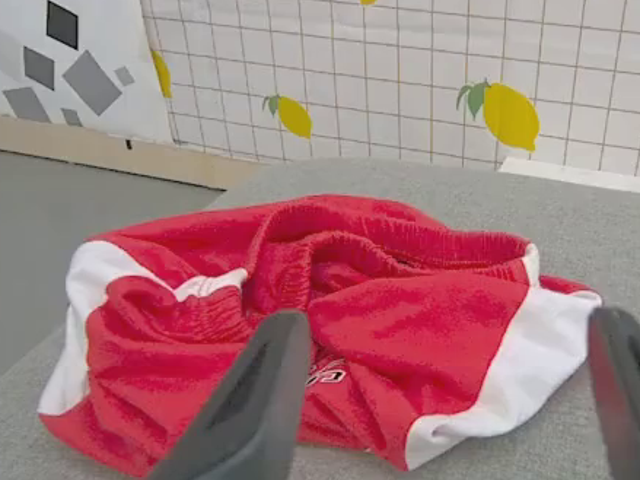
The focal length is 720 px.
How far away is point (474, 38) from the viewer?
0.94 meters

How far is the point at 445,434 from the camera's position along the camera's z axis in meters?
0.25

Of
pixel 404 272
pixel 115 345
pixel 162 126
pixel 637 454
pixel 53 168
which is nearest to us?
pixel 637 454

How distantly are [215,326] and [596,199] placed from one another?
0.28 metres

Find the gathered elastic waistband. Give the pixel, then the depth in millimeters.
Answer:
[379, 251], 309 millimeters

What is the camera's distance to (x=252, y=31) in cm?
106.9

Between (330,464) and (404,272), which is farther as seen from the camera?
(404,272)

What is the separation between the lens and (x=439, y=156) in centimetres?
103.3

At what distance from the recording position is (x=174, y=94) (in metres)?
1.19

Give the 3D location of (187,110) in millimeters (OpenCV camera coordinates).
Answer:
(-209, -209, 1192)

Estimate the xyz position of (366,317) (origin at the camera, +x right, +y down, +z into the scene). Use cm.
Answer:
(1.9, 3.1, 28.8)

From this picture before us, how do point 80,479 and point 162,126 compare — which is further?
point 162,126

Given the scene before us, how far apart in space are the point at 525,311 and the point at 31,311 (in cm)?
88.4

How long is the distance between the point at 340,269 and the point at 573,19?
0.69 m

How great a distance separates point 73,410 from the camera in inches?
11.27

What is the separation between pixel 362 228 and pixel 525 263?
0.08m

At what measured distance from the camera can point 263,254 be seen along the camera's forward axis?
0.32 meters

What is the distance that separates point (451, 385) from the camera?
26.5 cm
